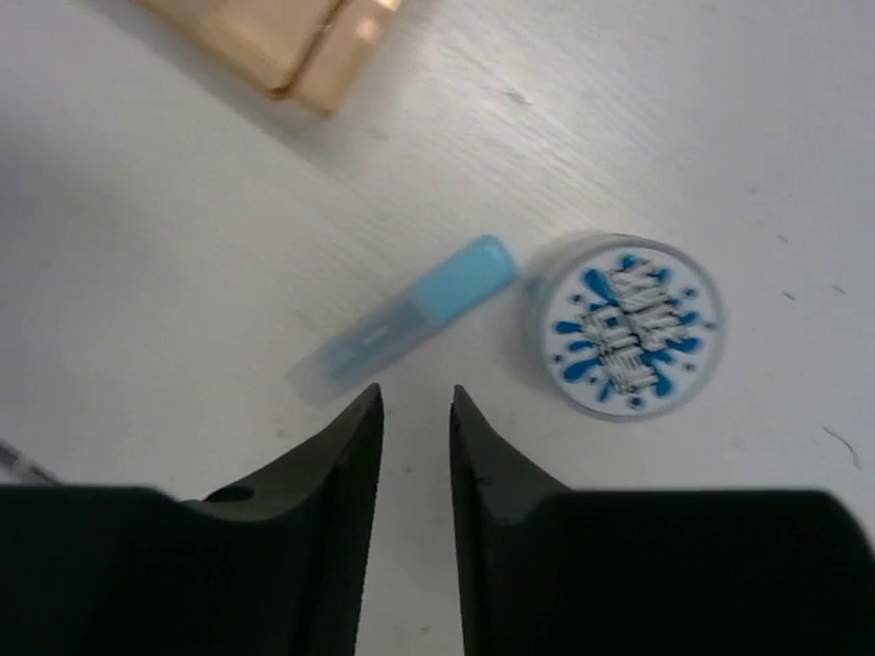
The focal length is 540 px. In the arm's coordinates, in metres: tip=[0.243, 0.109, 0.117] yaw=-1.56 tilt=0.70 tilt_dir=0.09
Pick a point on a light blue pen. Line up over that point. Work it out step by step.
Light blue pen: pixel (410, 317)
Spot straight below the gripper: (438, 333)
Error right in the picture ≈ -0.012 m
Error up in the picture ≈ 0.007 m
Picture right, in the arm's axes = (cos(yaw), sin(yaw)) = (cos(-1.56), sin(-1.56)) = (0.011, -1.000)
Picture up, in the arm's axes = (-sin(yaw), cos(yaw)) = (1.000, 0.011)
Move = error right · picture right + error up · picture up = -0.012 · (0.011, -1.000) + 0.007 · (1.000, 0.011) = (0.007, 0.012) m
Target = tip + move = (0.243, 0.109) + (0.007, 0.012) = (0.250, 0.121) m
Length of the move = √(0.007² + 0.012²) = 0.014 m
Lined up to begin with (within 0.02 m)? 0.014 < 0.02, so yes
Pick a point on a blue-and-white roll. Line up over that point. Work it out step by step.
Blue-and-white roll: pixel (625, 323)
Spot straight below the gripper: (438, 333)
Error right in the picture ≈ 0.067 m
Error up in the picture ≈ 0.015 m
Picture right, in the arm's axes = (cos(yaw), sin(yaw)) = (cos(-1.56), sin(-1.56)) = (0.011, -1.000)
Picture up, in the arm's axes = (-sin(yaw), cos(yaw)) = (1.000, 0.011)
Move = error right · picture right + error up · picture up = 0.067 · (0.011, -1.000) + 0.015 · (1.000, 0.011) = (0.016, -0.067) m
Target = tip + move = (0.243, 0.109) + (0.016, -0.067) = (0.259, 0.042) m
Length of the move = √(0.016² + (-0.067)²) = 0.069 m
Lined up to begin with (within 0.02 m)? 0.069 ≥ 0.02, so no
